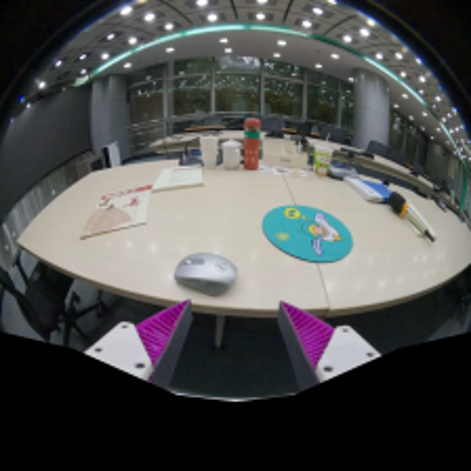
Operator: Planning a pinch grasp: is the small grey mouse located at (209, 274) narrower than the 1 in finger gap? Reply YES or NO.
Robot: NO.
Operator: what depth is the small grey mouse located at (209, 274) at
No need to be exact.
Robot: Roughly 26 cm.
